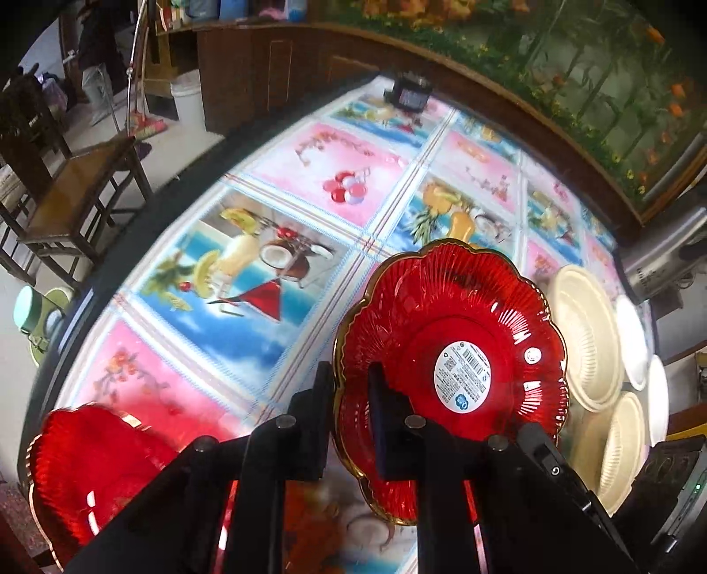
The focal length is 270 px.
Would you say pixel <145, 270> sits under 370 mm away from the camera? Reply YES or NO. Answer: YES.
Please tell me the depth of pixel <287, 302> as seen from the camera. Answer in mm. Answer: 184 mm.
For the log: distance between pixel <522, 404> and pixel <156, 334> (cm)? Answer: 25.3 cm.
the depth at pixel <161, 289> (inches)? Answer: 6.6 in.
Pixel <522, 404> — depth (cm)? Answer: 14.5 cm.
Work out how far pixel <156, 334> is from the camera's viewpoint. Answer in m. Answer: 0.154 m.
